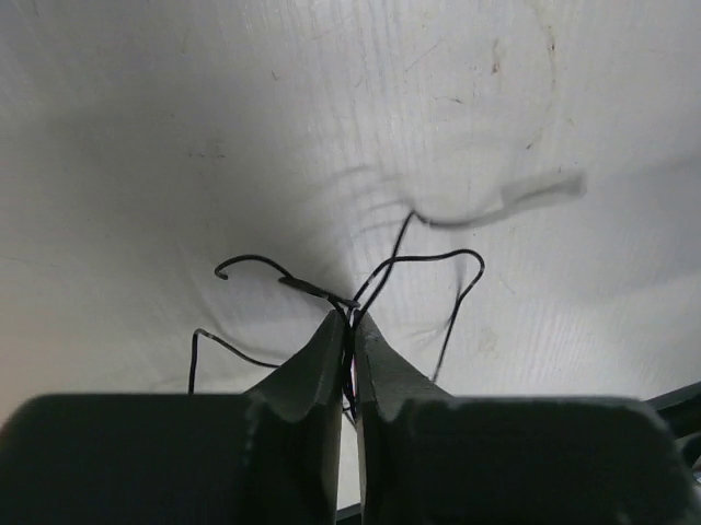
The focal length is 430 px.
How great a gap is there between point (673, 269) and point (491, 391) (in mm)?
99

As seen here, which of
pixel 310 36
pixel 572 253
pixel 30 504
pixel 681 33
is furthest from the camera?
pixel 572 253

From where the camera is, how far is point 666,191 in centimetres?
15.8

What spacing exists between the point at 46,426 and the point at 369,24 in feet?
0.318

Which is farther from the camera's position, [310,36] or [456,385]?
[456,385]

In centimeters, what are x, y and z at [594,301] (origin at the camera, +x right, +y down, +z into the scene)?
(10.7, 1.4, 19.0)

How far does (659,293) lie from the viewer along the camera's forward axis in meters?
0.201

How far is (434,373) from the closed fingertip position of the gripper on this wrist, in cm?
6.2

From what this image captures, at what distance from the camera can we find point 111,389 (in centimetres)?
14.4

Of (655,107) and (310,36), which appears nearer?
(310,36)

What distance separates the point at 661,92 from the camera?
0.425 ft

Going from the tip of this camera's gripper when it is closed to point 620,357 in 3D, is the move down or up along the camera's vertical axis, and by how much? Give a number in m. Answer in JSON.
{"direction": "down", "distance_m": 0.030}

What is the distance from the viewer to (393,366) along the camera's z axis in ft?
0.305

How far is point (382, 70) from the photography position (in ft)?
0.341

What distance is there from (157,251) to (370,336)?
0.206ft

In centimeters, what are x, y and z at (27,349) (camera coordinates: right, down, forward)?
(-9.6, 2.4, 12.5)

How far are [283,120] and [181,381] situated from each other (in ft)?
0.324

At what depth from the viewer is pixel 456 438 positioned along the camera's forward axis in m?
0.031

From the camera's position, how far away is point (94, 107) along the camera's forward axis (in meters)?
0.092

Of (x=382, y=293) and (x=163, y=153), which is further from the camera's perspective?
(x=382, y=293)

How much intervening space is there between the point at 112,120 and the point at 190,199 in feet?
0.081

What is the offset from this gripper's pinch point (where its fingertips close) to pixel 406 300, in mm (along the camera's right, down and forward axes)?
(21, -6, 7)

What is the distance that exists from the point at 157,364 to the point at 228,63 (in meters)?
0.099

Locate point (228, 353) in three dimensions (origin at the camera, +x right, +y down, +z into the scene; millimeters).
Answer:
(-43, 29, 149)

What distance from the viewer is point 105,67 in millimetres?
88

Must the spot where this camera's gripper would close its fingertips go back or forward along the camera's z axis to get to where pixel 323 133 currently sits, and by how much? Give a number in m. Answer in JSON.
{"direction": "back", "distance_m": 0.040}

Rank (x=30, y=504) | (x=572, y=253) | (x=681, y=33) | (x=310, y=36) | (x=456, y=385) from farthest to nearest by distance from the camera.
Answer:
(x=456, y=385) → (x=572, y=253) → (x=681, y=33) → (x=310, y=36) → (x=30, y=504)
